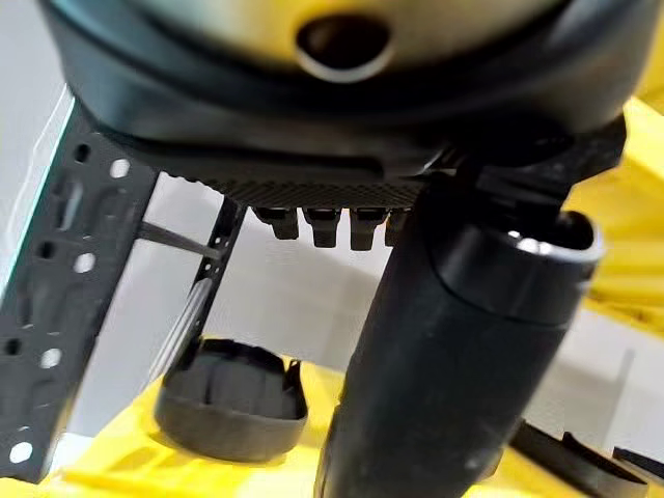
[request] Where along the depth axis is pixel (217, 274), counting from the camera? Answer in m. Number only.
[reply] 0.617
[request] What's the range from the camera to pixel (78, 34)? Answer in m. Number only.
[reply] 0.043
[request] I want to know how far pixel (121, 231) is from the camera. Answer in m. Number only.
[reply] 0.215
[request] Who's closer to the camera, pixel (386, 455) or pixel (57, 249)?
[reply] pixel (386, 455)
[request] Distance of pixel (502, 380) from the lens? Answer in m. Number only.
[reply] 0.063
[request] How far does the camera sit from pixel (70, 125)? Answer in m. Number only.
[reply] 0.193
